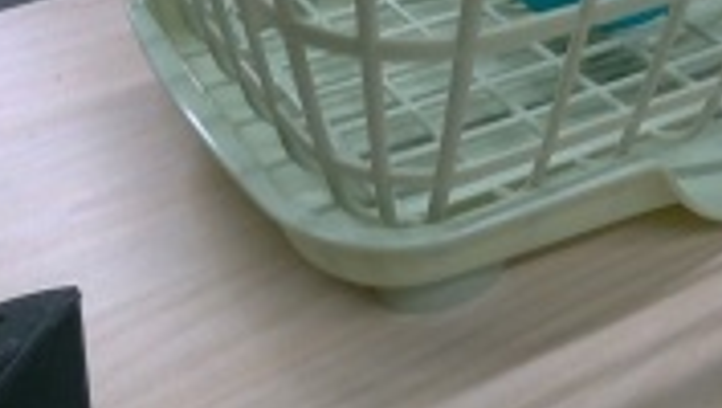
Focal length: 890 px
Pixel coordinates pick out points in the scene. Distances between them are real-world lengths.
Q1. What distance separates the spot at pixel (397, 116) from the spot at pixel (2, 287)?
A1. 5.7in.

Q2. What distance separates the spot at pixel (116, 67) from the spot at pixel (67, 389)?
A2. 12.8in.

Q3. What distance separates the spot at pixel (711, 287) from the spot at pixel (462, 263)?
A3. 3.5in.

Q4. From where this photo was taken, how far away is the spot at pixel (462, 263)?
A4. 9.9in.

